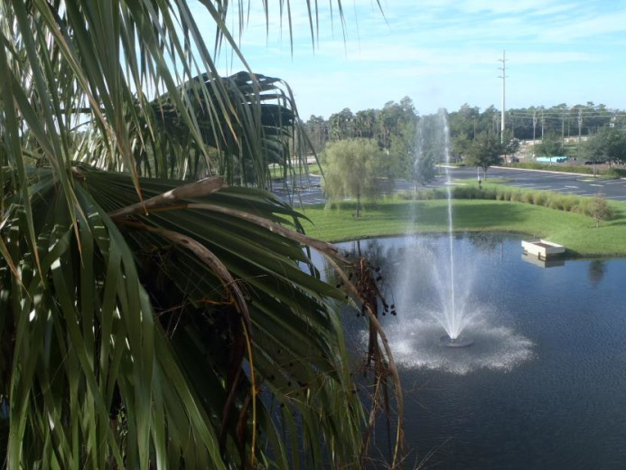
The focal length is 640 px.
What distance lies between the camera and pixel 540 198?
3058cm

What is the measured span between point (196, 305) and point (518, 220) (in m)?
27.2

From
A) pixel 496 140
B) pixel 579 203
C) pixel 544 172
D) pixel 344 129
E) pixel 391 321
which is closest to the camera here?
pixel 391 321

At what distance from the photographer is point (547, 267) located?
18.8 metres

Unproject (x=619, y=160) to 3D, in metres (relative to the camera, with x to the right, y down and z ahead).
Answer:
(20.65, -5.03, 43.08)

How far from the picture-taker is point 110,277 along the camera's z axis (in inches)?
42.1

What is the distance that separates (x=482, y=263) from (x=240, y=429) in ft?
63.3

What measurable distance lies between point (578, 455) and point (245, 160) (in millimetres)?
6917

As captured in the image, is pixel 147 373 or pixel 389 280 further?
pixel 389 280

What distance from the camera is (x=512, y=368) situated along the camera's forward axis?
1091 centimetres

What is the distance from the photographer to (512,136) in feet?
185

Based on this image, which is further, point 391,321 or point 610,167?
point 610,167

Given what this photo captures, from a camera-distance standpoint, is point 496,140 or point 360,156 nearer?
point 360,156

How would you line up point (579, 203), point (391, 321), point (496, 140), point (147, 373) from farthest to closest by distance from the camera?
1. point (496, 140)
2. point (579, 203)
3. point (391, 321)
4. point (147, 373)

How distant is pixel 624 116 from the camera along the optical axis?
73.0 m

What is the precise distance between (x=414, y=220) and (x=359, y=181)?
3.12 meters

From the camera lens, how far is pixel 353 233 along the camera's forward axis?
25.2 meters

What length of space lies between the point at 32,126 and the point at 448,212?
98.1ft

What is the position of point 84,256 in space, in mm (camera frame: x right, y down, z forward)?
(-384, 36, 1090)

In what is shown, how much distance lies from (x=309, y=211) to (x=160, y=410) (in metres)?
29.0

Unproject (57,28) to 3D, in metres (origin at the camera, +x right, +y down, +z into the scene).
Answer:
(-0.31, -0.25, 0.80)

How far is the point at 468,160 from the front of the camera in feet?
139

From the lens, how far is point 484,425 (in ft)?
29.2
